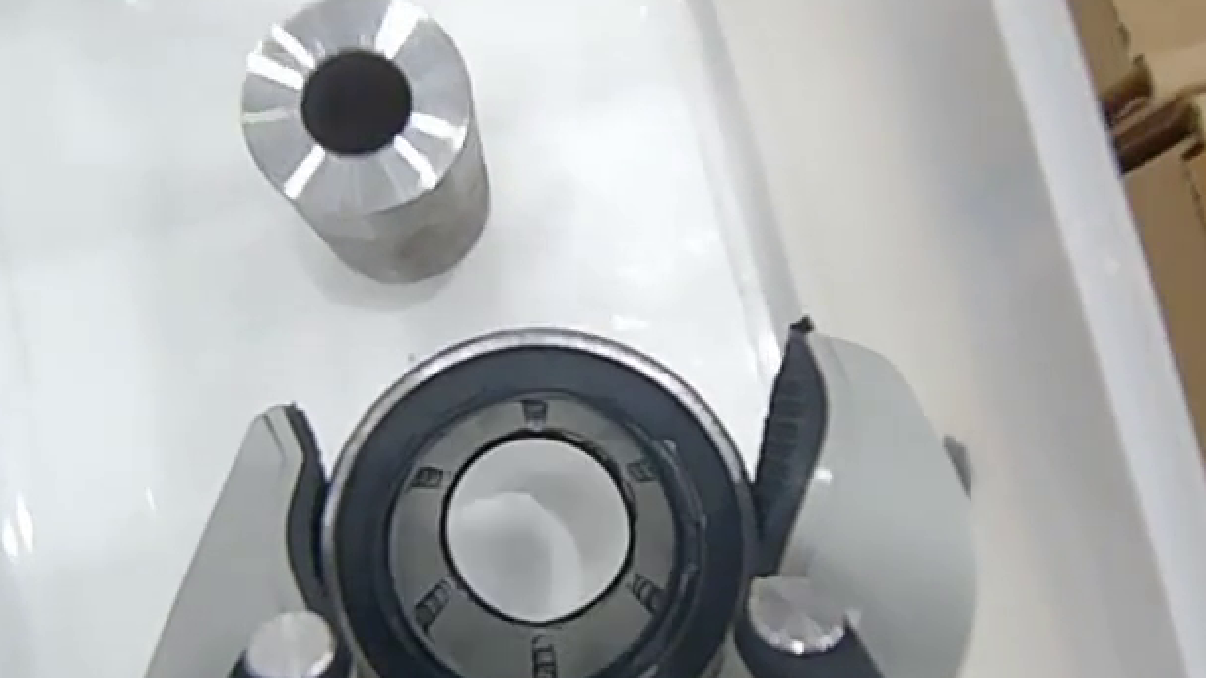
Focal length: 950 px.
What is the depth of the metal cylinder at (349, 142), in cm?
15.3
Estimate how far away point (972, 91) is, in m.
0.123
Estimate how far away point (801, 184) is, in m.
0.201
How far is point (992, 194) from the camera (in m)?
0.125
